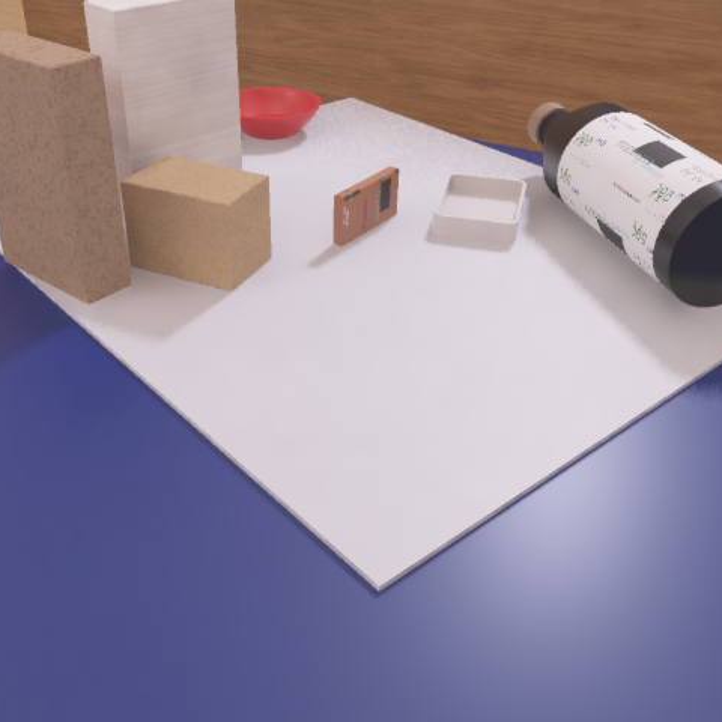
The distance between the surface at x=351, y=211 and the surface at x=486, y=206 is 10.6 cm.
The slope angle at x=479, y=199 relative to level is 2°.
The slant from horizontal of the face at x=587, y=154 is 58°.
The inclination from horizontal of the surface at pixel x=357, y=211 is 90°.
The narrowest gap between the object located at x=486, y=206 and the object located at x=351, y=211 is 2.6 cm.
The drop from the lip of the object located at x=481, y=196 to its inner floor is 1.1 cm.
